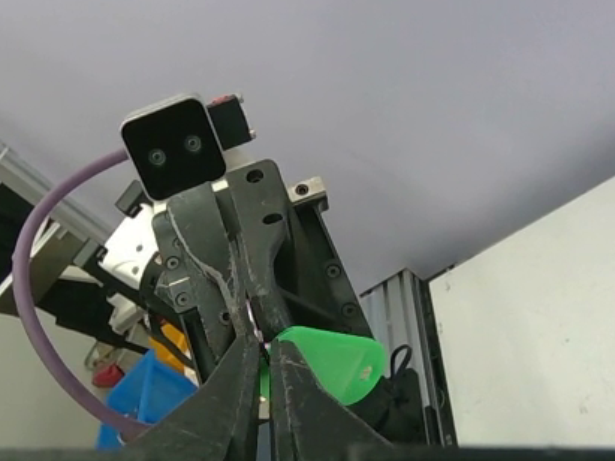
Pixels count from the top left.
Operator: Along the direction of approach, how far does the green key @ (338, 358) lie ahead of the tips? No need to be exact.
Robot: About 0.03 m
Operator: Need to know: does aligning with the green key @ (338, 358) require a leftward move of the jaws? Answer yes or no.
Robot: No
